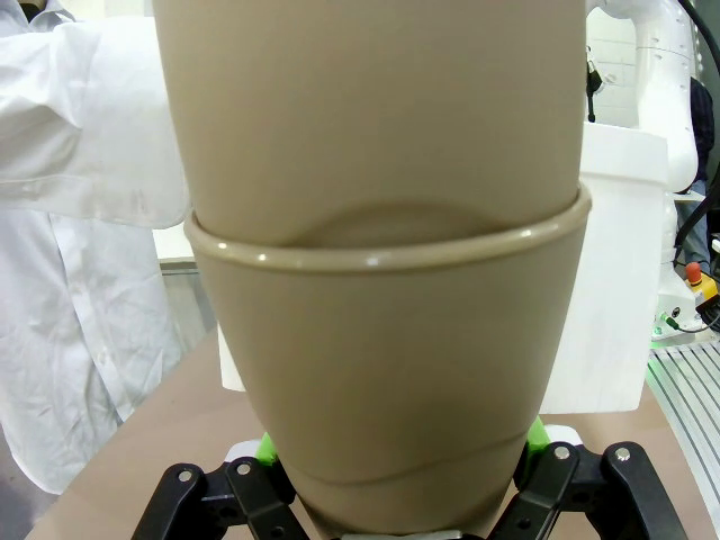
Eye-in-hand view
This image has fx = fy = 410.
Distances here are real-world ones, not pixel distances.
| the spot at (401, 309) → the spot at (552, 471) length | 65 mm. |
| distance camera to the spot at (401, 309) | 61 mm. |
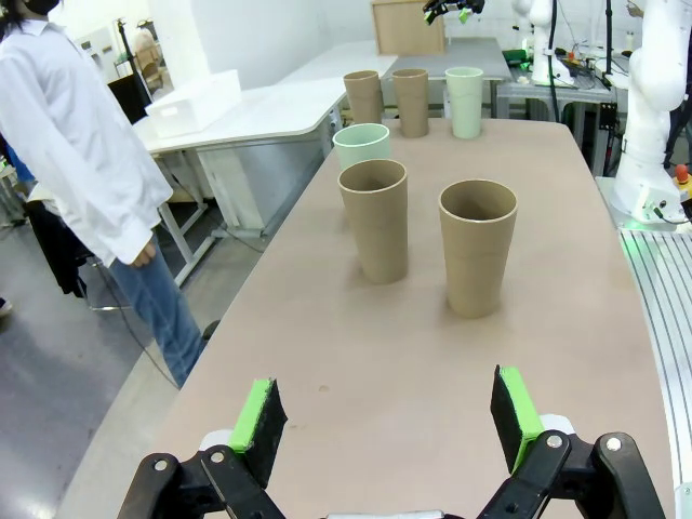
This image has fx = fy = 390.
| the spot at (583, 186) → the spot at (466, 475) length | 602 mm. |
| distance camera to the spot at (583, 186) | 665 mm. |
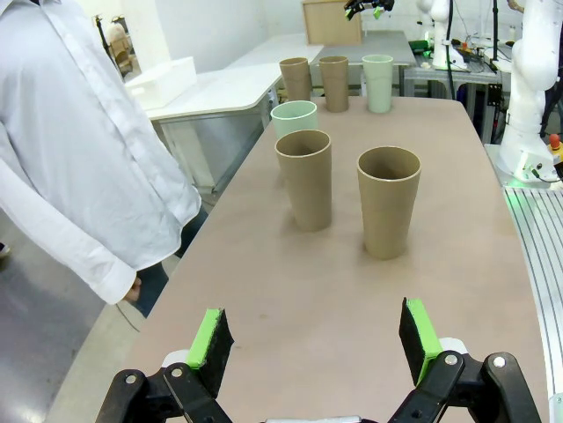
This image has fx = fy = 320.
| the spot at (398, 349) → the spot at (476, 55) length | 2214 mm. |
| distance camera to the spot at (476, 55) | 1717 mm. |
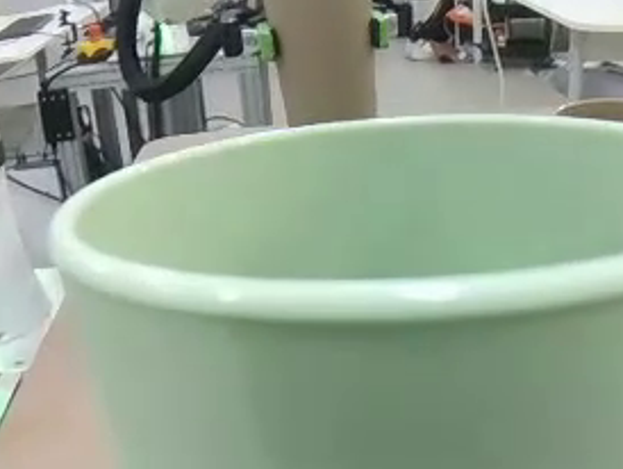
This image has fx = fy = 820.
| the spot at (283, 413) → the spot at (298, 80) length | 515 mm. |
| distance camera to the spot at (601, 219) | 108 mm. |
